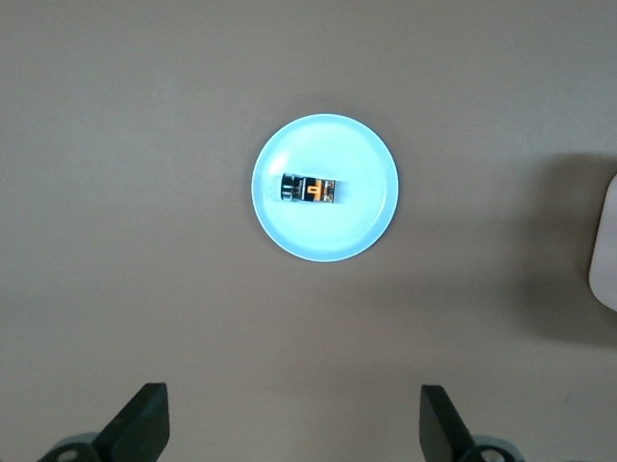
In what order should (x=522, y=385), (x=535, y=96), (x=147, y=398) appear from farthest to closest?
(x=522, y=385) → (x=535, y=96) → (x=147, y=398)

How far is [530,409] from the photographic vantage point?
1.930 feet

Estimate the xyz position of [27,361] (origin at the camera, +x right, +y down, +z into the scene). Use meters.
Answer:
(-0.393, 0.183, 0.598)

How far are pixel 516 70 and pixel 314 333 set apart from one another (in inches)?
17.01

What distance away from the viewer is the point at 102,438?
11.6 centimetres

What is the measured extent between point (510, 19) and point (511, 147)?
0.16 metres

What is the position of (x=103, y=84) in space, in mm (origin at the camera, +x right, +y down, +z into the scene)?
(-260, -186, 556)

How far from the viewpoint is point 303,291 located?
578 millimetres

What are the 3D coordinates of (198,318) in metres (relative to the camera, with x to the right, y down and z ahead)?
(-0.150, 0.120, 0.586)

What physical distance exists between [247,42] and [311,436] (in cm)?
53.8

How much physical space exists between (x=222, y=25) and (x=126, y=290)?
14.41 inches

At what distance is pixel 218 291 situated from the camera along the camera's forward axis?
58.1 cm

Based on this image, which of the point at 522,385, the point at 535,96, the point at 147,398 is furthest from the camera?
the point at 522,385

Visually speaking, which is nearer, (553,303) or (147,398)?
(147,398)

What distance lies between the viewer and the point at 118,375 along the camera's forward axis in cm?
59.7

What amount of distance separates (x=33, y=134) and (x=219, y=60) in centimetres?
26.0

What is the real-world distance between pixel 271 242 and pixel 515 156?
1.114ft

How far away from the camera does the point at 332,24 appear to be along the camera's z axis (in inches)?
21.31

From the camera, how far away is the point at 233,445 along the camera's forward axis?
0.60 m

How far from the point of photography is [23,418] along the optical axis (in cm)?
60.7

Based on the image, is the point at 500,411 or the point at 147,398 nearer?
the point at 147,398

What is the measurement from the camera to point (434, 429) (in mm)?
128

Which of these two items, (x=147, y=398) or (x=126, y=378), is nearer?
(x=147, y=398)
